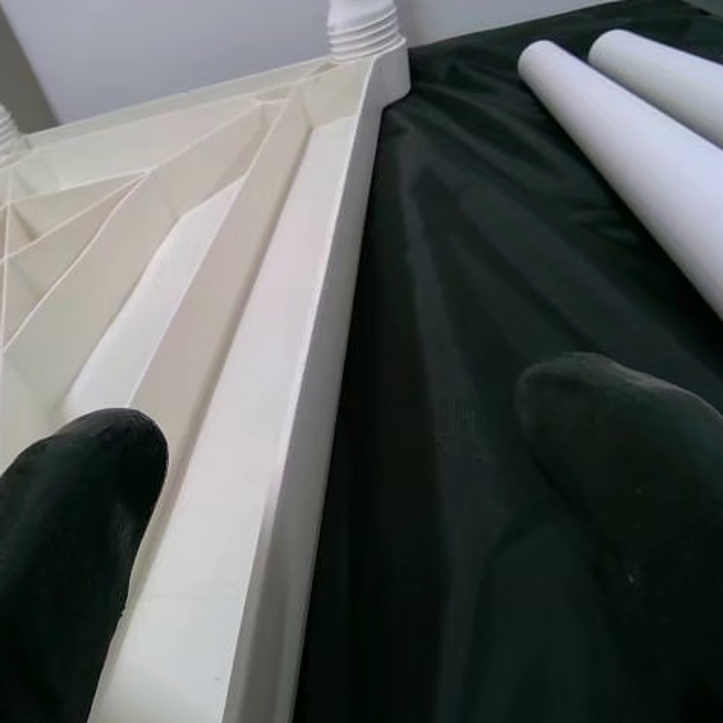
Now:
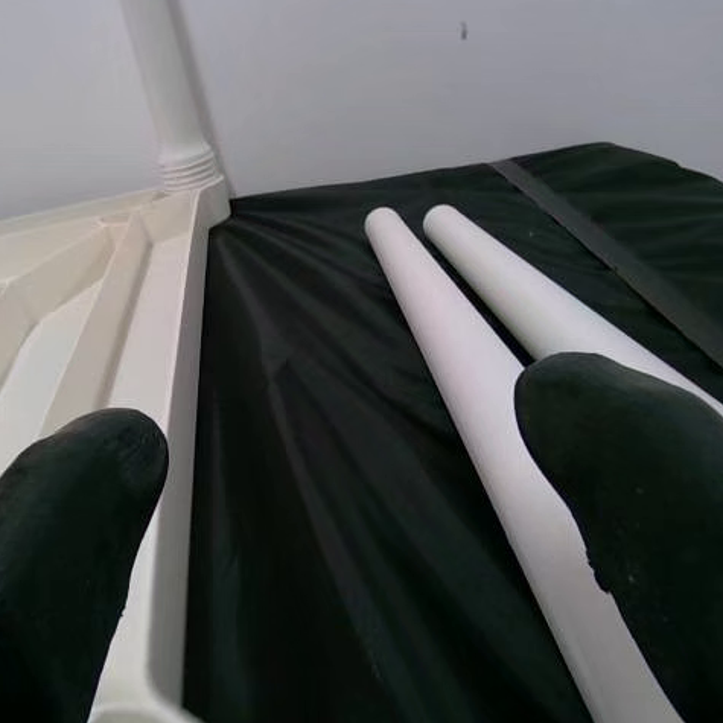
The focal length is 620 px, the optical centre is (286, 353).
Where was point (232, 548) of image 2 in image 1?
[422, 393]
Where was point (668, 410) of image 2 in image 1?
on the gripper
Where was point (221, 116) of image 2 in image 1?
out of view
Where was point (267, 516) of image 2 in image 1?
[456, 363]
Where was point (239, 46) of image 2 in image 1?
out of view
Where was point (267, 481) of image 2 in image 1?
[449, 331]
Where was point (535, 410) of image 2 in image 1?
on the gripper
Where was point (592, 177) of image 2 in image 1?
out of view
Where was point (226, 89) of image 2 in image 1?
out of view
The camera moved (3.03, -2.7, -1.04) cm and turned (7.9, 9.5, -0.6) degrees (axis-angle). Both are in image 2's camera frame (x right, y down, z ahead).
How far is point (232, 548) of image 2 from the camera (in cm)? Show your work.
Same point in image 1: (422, 393)
Lens distortion: small
Corrected for the turn = (422, 393) rotated by (-7.9, -9.5, 0.6) degrees = (318, 479)
Parallax in x = 318 - 232 = 86 px
Pixels from centre = 318 - 286 = 32 px
Depth = (focal length * move right - pixels from centre * move ahead) / parallax = (620 * 3.03 - 32 * (-1.04)) / 86 = (1878.6 - (-33.28)) / 86 = 1911.88 / 86 = 22.2 cm
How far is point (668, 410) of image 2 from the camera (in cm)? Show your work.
Same point in image 1: it moves with the camera, so can't triangulate
Depth ≈ 7.2 cm
